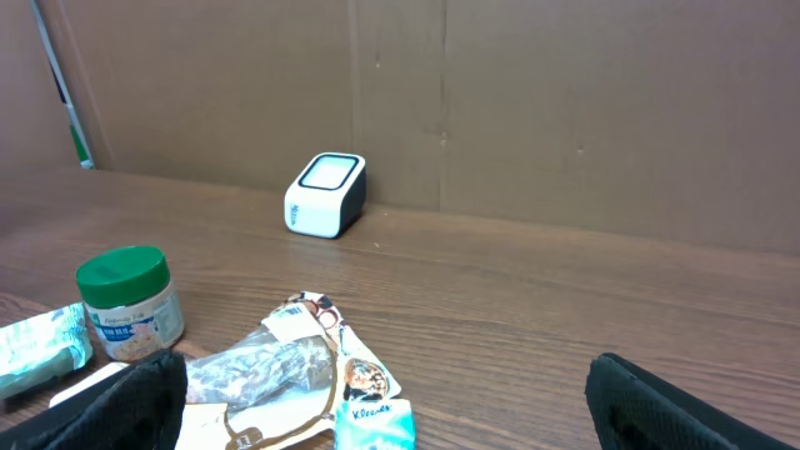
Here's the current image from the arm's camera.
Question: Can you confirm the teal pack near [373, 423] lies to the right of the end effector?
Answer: no

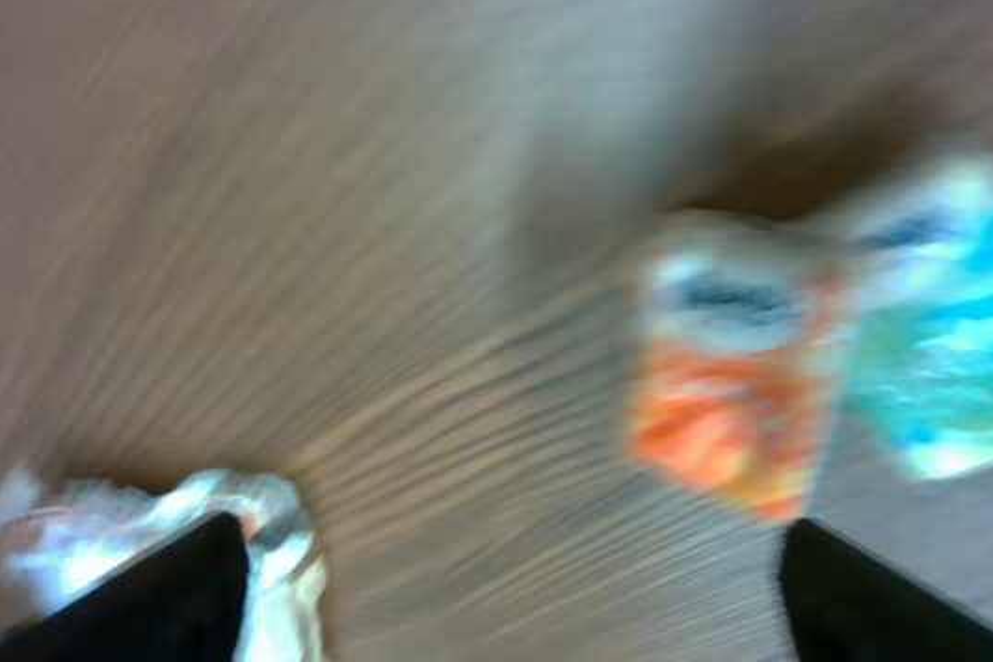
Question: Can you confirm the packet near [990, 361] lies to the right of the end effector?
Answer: yes

